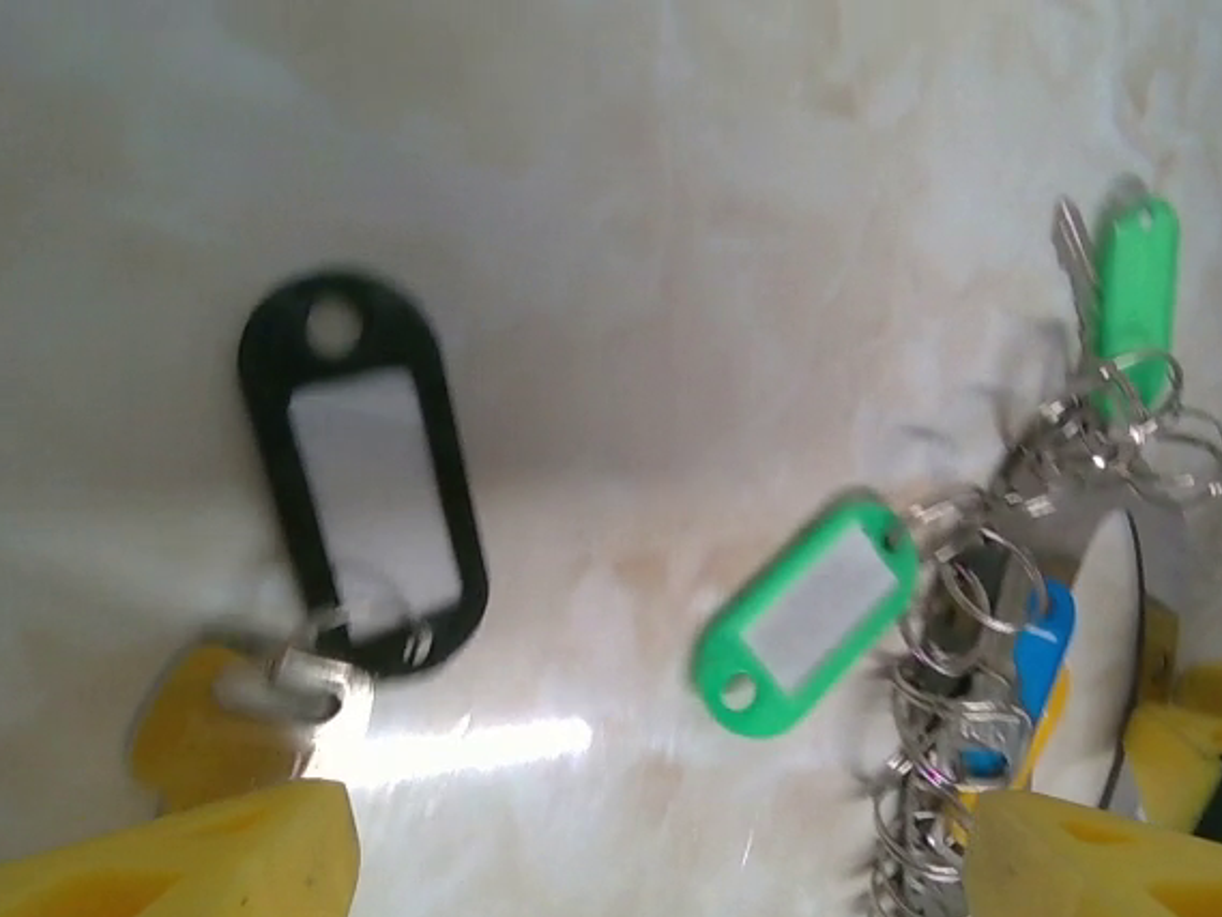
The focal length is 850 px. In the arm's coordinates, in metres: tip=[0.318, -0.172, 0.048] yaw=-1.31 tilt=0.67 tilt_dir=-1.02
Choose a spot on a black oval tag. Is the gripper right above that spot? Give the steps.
Black oval tag: at (366, 473)
Going straight down, the gripper lands at: (518, 708)
Error right in the image ≈ -0.019 m
Error up in the image ≈ 0.036 m
Image right, in the arm's axes = (cos(yaw), sin(yaw)) = (cos(-1.31), sin(-1.31)) = (0.258, -0.966)
Image up, in the arm's axes = (-sin(yaw), cos(yaw)) = (0.966, 0.258)
Move = error right · image right + error up · image up = -0.019 · (0.258, -0.966) + 0.036 · (0.966, 0.258) = (0.030, 0.028) m
Target = tip + move = (0.318, -0.172) + (0.030, 0.028) = (0.348, -0.144) m
Length of the move = √(0.030² + 0.028²) = 0.041 m
Lined up (within 0.02 m)? 0.041 ≥ 0.02, so no
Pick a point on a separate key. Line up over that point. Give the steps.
Separate key: at (306, 688)
Going straight down, the gripper lands at: (518, 708)
Error right in the image ≈ -0.028 m
Error up in the image ≈ 0.012 m
Image right, in the arm's axes = (cos(yaw), sin(yaw)) = (cos(-1.31), sin(-1.31)) = (0.258, -0.966)
Image up, in the arm's axes = (-sin(yaw), cos(yaw)) = (0.966, 0.258)
Move = error right · image right + error up · image up = -0.028 · (0.258, -0.966) + 0.012 · (0.966, 0.258) = (0.004, 0.030) m
Target = tip + move = (0.318, -0.172) + (0.004, 0.030) = (0.322, -0.142) m
Length of the move = √(0.004² + 0.030²) = 0.030 m
Already lined up (within 0.02 m)? 0.030 ≥ 0.02, so no
